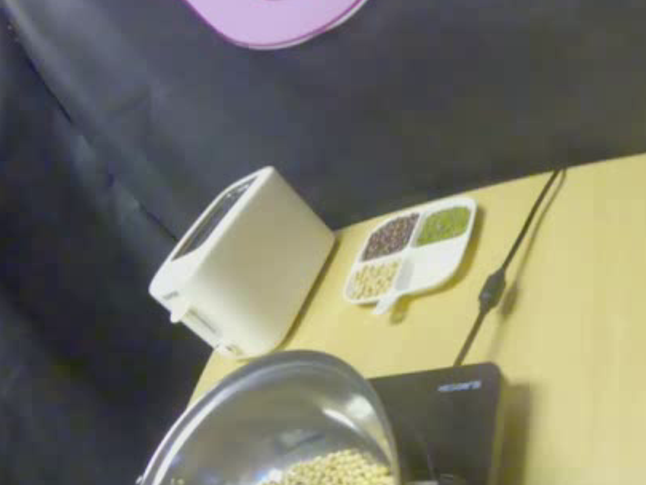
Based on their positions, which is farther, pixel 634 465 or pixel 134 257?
pixel 134 257

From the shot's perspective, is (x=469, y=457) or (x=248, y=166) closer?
(x=469, y=457)

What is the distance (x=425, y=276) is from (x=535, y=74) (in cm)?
27.4

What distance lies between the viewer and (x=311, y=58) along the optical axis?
572 millimetres

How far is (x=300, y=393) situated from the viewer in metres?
0.325

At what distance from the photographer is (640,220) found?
0.422 metres

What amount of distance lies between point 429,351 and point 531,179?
0.288 meters

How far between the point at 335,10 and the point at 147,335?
0.592 metres

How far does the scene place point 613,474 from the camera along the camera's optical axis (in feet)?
0.808

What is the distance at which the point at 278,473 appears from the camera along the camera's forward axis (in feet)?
1.101

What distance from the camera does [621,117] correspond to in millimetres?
484

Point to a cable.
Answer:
[508, 256]

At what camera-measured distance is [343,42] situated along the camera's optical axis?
54.2cm

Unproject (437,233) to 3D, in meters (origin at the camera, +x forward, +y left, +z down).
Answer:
(0.586, -0.132, -0.011)

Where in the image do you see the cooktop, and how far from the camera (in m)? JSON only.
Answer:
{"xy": [476, 418], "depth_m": 0.300}

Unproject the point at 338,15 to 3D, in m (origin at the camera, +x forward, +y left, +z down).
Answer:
(0.521, 0.014, -0.282)

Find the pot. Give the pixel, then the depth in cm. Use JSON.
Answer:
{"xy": [236, 465], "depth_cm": 34.8}

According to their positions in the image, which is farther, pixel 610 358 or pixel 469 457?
pixel 610 358

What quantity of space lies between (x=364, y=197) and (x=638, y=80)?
38.6 centimetres

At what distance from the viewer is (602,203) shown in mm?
478
